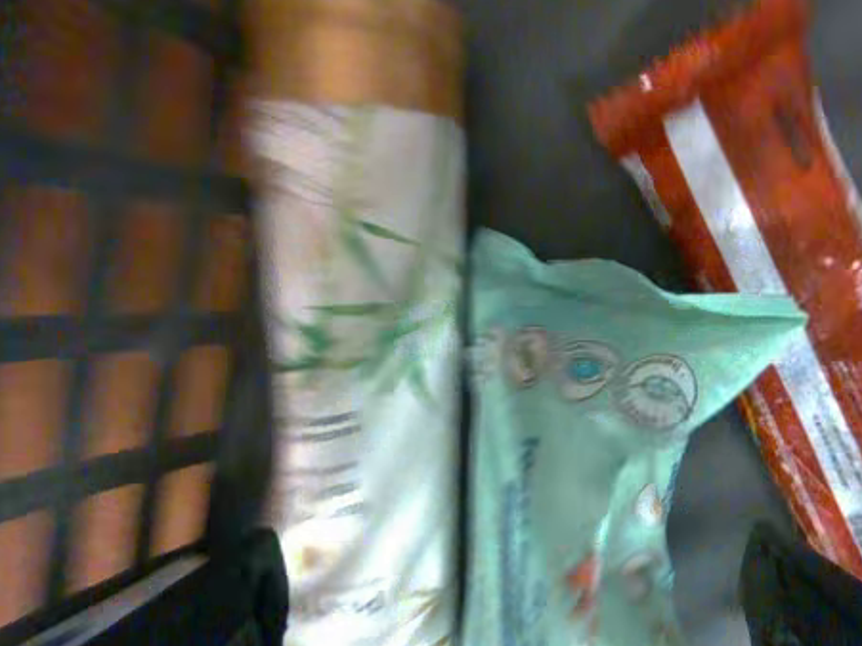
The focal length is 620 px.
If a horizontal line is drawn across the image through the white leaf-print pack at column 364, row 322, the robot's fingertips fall below it.
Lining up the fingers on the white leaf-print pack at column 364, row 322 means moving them 3.6cm to the left and 1.2cm up.
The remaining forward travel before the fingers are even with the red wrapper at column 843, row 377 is 4.5cm.
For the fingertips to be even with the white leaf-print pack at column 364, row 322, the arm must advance 6.4cm.
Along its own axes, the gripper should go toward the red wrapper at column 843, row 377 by 7.1cm to the right and 0.7cm up.
